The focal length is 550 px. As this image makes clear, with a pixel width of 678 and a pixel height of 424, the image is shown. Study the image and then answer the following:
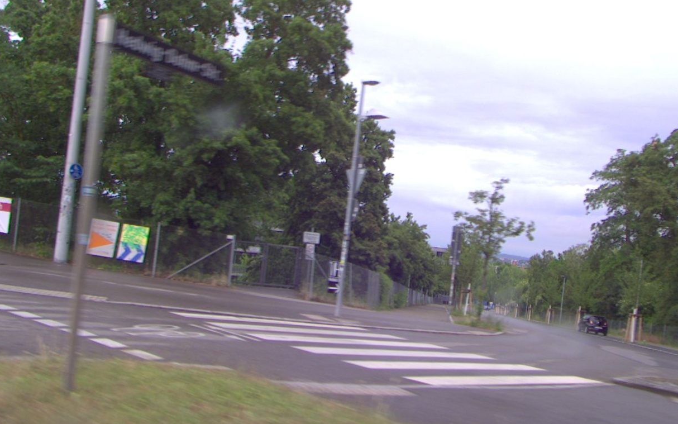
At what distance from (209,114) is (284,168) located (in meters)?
5.10

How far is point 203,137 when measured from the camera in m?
16.4

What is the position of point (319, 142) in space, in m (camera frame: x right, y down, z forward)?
(-0.63, -2.23, 18.77)

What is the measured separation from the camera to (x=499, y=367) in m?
9.73

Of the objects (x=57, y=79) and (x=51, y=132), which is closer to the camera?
(x=57, y=79)

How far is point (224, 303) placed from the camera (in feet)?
44.1

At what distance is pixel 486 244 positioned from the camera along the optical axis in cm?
2113

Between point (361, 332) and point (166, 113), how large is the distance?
8.55 m

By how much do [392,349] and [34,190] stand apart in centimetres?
1343

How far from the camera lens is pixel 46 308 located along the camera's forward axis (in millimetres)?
9503

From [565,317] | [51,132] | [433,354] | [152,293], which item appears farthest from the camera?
[565,317]

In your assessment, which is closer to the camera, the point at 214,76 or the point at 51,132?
the point at 214,76

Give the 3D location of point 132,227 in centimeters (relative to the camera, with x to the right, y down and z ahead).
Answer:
(-598, 45, 1663)

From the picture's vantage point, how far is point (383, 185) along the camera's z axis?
111 ft

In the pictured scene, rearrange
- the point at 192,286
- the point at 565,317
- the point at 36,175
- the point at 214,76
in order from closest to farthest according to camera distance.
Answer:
the point at 214,76, the point at 192,286, the point at 36,175, the point at 565,317

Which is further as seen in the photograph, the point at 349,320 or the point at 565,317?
the point at 565,317

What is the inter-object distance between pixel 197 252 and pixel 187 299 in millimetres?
4991

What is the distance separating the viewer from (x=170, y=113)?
16289mm

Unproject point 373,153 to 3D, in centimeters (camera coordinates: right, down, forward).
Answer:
(217, -341, 3431)

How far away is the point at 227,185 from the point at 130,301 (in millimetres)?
7257

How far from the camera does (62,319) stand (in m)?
8.52

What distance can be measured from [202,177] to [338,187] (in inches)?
601

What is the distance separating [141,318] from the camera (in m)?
9.91
